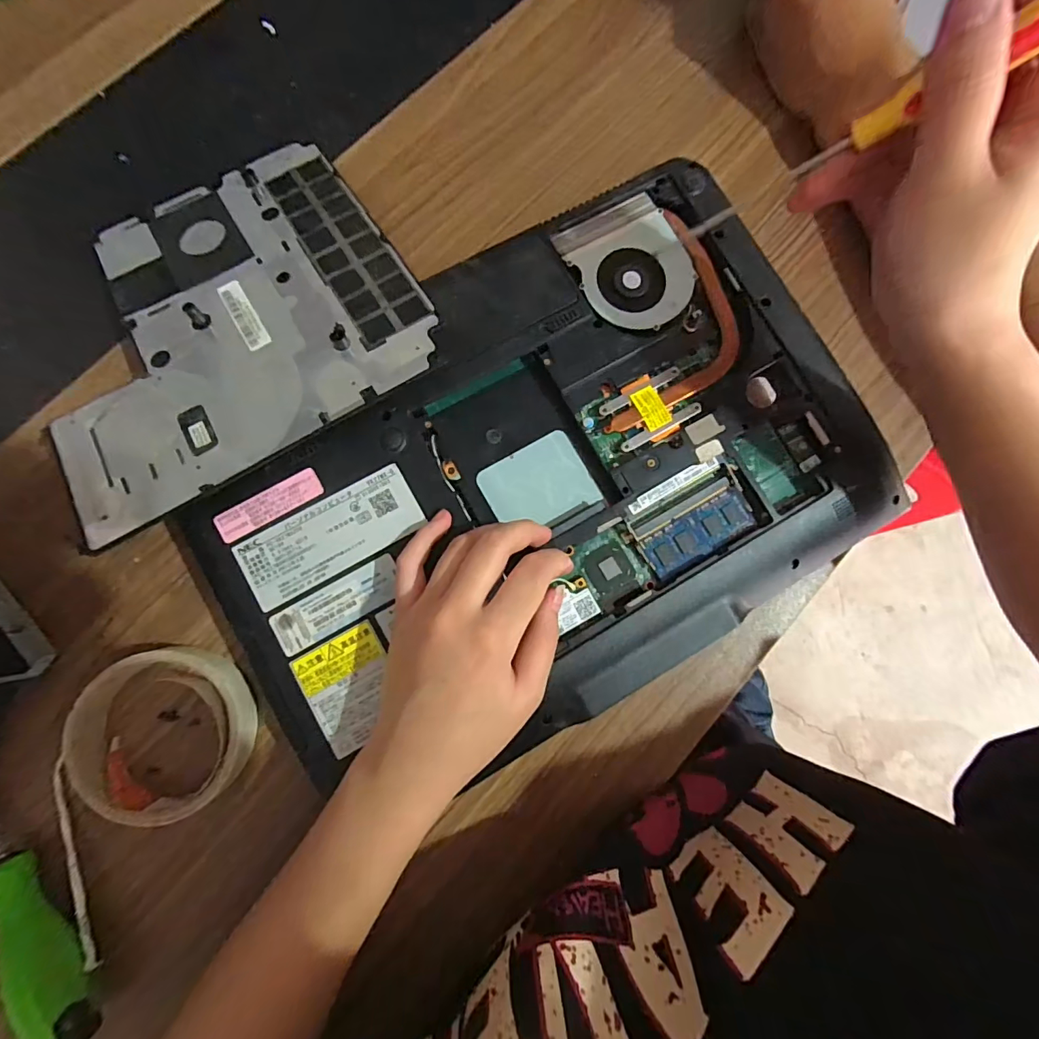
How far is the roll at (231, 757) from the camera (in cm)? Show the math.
Edge pixels: (61, 737), (257, 737)
Physical size ≈ 10.6 cm
Size in pixels = 257 − 61 = 196 px
Focal length ≈ 480 px
Distance from the camera = focal length × physical size / size in pixels = 480 × 10.6 / 196 = 26.0 cm
